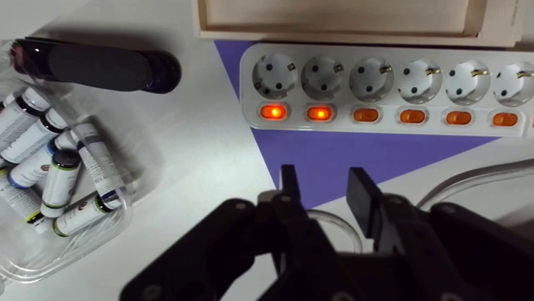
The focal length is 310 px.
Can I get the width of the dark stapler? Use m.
roughly 0.034 meters
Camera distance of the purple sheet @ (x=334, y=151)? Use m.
roughly 0.322 meters
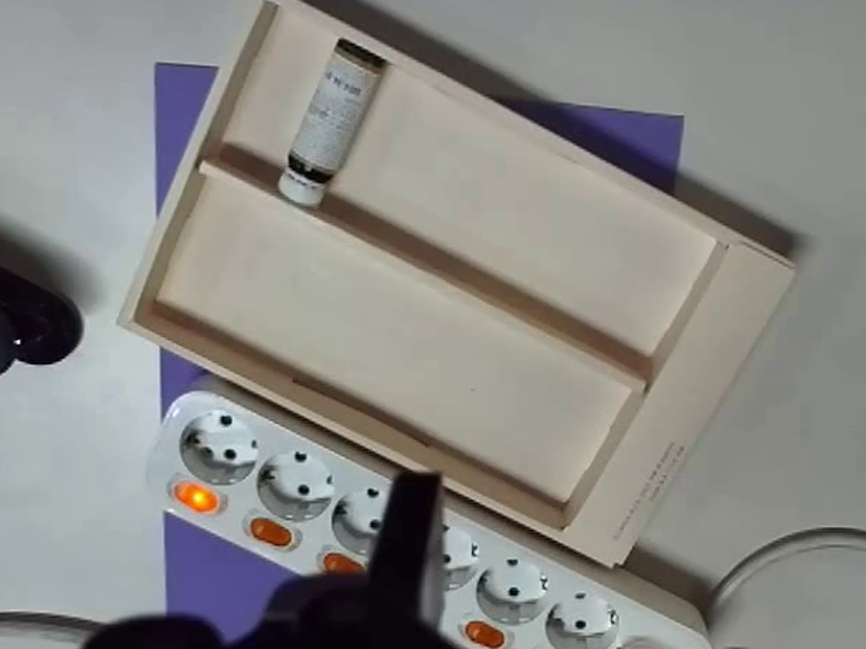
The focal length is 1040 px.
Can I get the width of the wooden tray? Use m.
roughly 0.183 meters
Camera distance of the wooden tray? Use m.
roughly 0.529 meters
